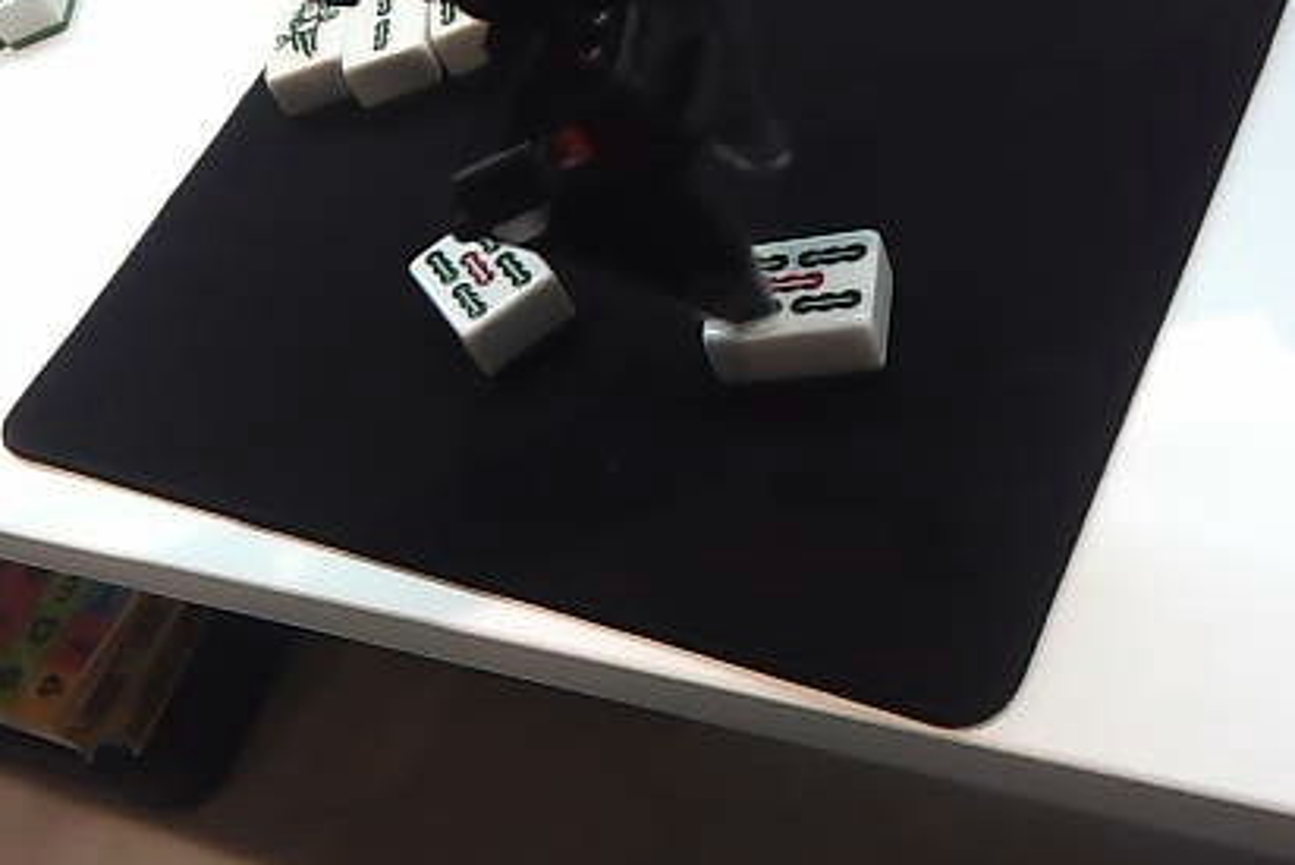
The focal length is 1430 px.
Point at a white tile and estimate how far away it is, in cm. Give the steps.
Location: (825, 278)
Edges: (791, 240), (804, 374)
Size in the image = √((804 - 791)² + (374 - 240)²) = 135 px
True size ≈ 3.6 cm
Depth = focal length × true size / size in the image = 1430 × 3.6 / 135 = 38.1 cm
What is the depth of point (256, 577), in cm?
42.2
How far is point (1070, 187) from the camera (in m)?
0.37
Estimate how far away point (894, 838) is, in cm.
112.6
